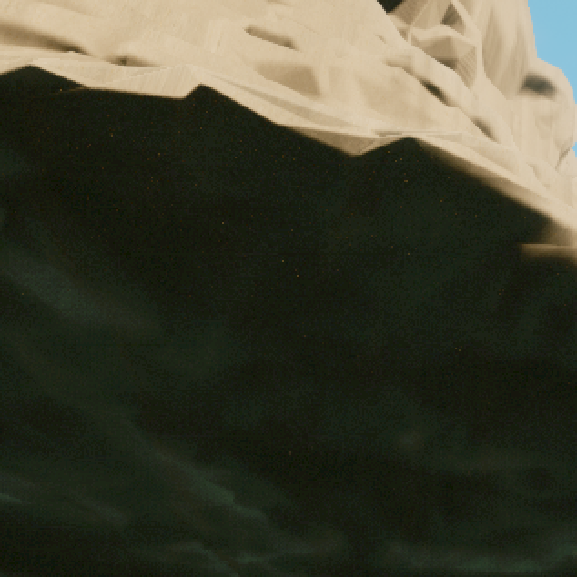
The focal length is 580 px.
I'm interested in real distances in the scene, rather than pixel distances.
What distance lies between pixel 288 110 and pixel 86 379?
3.73 meters

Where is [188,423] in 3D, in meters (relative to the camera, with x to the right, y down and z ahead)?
(-1.12, 1.59, 6.87)

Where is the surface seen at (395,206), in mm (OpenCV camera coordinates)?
(1018, -742, 5369)

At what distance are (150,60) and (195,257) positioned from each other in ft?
7.35

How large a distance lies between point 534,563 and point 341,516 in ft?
10.6

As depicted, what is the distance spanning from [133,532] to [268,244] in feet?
18.9

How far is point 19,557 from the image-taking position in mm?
9108

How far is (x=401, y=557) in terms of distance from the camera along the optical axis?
8111mm

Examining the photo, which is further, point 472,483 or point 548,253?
point 472,483

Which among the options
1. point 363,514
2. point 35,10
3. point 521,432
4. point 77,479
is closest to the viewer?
point 521,432

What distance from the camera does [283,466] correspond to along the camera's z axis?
679 cm

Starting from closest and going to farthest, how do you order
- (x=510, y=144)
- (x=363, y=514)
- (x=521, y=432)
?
(x=521, y=432)
(x=363, y=514)
(x=510, y=144)

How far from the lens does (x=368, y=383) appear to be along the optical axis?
6.37m

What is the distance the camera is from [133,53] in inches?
252

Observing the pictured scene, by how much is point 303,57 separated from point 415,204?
4.36 metres

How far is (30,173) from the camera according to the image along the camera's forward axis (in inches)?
207

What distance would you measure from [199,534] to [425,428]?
4406mm

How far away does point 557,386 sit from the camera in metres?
5.80

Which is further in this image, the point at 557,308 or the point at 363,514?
the point at 363,514

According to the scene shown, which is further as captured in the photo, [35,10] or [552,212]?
[35,10]

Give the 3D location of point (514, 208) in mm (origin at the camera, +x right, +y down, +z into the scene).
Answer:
(2154, -751, 5354)

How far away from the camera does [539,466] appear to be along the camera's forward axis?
642 cm

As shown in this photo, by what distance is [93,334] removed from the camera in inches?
249
